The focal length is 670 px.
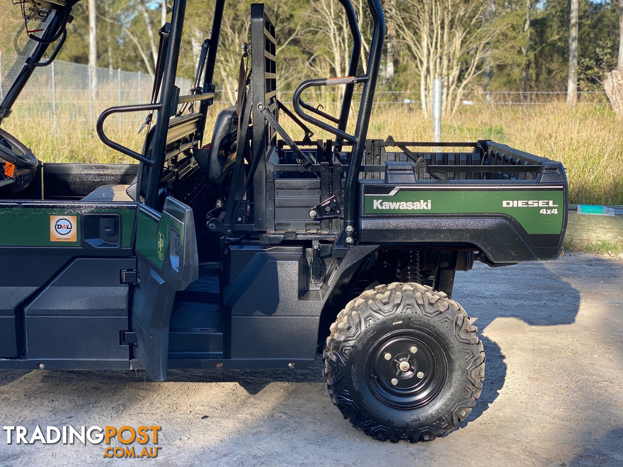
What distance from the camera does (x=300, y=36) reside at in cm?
2558

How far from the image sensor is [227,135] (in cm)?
338

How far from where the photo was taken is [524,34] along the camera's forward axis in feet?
81.6

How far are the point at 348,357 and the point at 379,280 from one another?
823 millimetres

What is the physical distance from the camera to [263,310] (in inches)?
123

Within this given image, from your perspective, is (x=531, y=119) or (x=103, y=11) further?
(x=103, y=11)

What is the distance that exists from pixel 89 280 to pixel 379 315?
1340 mm

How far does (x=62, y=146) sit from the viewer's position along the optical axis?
9688 mm

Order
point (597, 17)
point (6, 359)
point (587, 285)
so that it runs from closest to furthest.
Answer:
point (6, 359) < point (587, 285) < point (597, 17)

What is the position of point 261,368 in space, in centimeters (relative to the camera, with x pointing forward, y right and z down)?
(322, -24, 65)

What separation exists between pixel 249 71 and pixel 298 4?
71.6 feet

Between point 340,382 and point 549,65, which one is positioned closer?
point 340,382

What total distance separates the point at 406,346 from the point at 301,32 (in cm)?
2362

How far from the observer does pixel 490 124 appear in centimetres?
1153

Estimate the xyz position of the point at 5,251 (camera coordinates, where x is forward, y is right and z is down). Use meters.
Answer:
(2.99, -1.37, 0.08)

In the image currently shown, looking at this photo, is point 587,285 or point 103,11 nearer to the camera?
point 587,285

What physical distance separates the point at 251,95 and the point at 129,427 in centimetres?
172

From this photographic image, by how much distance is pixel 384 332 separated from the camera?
308 centimetres

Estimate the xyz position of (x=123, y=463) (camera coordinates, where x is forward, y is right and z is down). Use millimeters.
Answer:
(2949, -832, 1018)

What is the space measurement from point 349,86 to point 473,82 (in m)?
21.0

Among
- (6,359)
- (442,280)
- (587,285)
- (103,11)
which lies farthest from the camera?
(103,11)

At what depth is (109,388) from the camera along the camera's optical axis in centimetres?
371

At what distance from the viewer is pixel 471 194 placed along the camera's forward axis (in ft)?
9.98
